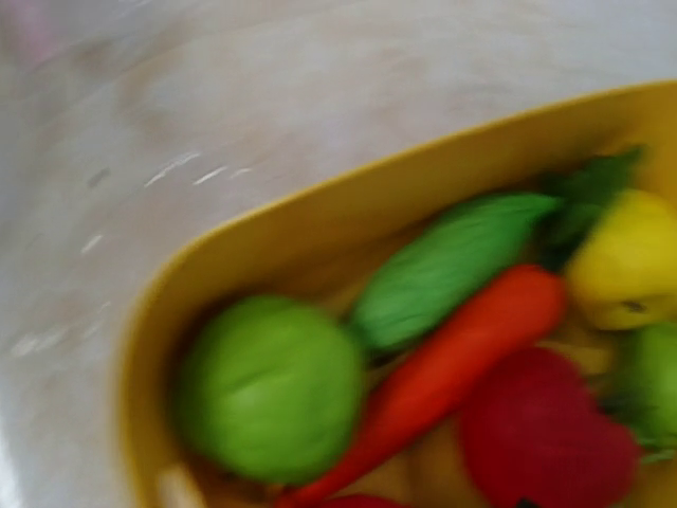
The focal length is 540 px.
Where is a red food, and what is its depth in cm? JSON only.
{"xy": [520, 306], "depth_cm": 25.0}
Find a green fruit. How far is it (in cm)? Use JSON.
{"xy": [267, 399], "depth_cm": 18.4}
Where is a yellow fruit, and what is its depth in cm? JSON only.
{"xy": [621, 275], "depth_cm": 24.9}
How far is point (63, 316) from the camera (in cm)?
24.1
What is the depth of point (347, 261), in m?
0.27
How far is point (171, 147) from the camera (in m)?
0.28
